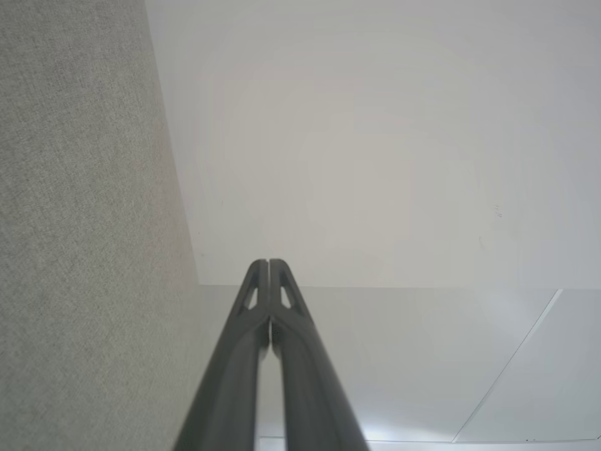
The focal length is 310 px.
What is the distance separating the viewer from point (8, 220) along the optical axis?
0.424ft

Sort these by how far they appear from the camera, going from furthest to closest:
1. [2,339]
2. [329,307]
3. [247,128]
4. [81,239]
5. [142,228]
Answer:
[329,307] > [247,128] > [142,228] > [81,239] > [2,339]

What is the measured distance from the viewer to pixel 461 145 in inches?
21.35

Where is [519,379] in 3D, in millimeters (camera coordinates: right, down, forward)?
(633, 446, 931)

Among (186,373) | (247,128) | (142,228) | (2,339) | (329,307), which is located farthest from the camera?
(329,307)

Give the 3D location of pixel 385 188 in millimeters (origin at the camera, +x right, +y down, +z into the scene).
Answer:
(158, -72, 582)

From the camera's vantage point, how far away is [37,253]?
148 millimetres

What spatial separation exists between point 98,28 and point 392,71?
422mm

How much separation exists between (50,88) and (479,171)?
2.031 feet

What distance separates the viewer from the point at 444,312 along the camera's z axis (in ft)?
2.611

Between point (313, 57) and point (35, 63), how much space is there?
40.7 centimetres

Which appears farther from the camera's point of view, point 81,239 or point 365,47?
point 365,47

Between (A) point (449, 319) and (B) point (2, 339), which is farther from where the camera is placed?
(A) point (449, 319)

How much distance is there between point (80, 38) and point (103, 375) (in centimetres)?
23.5

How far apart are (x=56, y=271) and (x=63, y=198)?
0.141ft

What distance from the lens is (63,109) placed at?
16.2 cm

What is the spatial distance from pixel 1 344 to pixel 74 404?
8.0cm

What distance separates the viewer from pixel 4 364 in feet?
0.434

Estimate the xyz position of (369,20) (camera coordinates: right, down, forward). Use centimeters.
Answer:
(10.3, -30.7, 45.0)

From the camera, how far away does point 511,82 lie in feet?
1.615

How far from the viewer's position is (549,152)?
0.549 m

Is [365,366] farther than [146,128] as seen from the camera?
Yes

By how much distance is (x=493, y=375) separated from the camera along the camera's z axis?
3.026 ft
